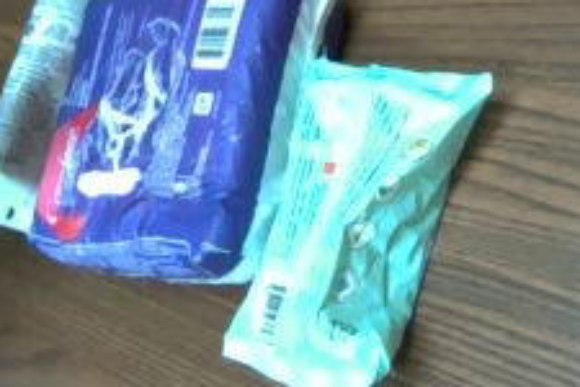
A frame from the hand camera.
which way does the teal packet at (x=382, y=119) need to move to get to the purple bag at (x=199, y=42)? left or right? -> left
Is the teal packet at (x=382, y=119) narrower than a width of 1.6 in? (yes/no) -> no
Relative to the photo, should the purple bag at (x=199, y=42) be pushed down or up so it arrives at the teal packet at (x=382, y=119)? -> down
